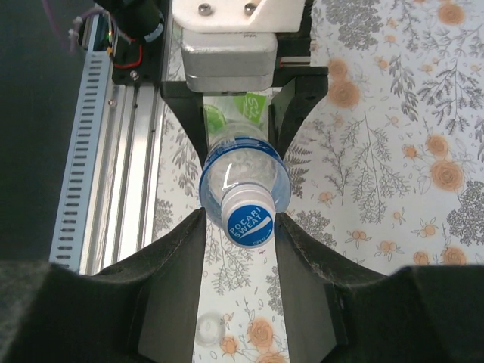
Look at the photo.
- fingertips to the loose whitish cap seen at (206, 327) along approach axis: 1.0 cm
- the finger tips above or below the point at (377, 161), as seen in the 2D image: below
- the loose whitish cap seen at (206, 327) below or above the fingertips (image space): below
